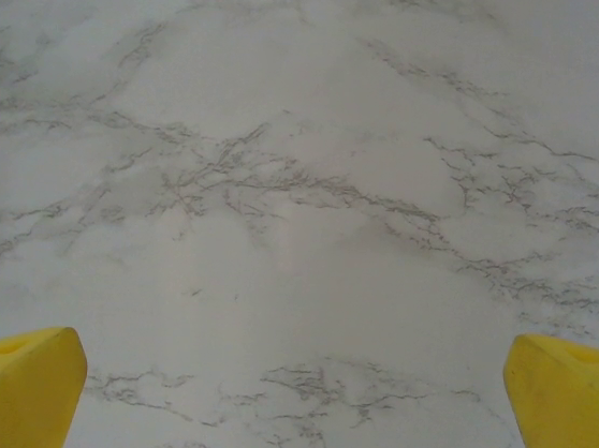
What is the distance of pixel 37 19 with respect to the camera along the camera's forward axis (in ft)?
0.932

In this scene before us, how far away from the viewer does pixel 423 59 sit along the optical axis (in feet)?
0.945

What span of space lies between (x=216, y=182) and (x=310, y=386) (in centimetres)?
14.0

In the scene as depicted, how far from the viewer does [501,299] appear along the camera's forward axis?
0.868 feet

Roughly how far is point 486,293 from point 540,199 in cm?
7.2

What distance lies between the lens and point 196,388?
25.0cm

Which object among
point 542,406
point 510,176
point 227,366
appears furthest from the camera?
point 510,176

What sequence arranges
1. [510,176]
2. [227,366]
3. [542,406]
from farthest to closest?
[510,176]
[227,366]
[542,406]

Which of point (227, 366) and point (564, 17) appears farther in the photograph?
point (564, 17)

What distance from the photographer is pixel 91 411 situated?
0.809 ft

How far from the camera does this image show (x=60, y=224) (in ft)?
0.863

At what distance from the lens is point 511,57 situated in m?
0.290

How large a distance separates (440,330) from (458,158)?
112 millimetres

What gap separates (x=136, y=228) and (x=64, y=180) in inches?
2.28

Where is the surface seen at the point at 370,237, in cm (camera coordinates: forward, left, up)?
(26.8, -4.5, -0.8)

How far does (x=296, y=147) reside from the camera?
0.276m

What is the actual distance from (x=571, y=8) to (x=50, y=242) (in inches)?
15.29

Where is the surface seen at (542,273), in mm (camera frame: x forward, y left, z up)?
(268, -154, -32)

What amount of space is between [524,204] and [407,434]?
163 millimetres

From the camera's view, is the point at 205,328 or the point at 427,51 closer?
the point at 205,328

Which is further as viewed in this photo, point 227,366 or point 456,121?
point 456,121

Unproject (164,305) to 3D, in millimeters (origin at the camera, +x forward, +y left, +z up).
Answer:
(257, 83, -51)

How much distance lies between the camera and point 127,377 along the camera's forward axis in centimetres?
25.0
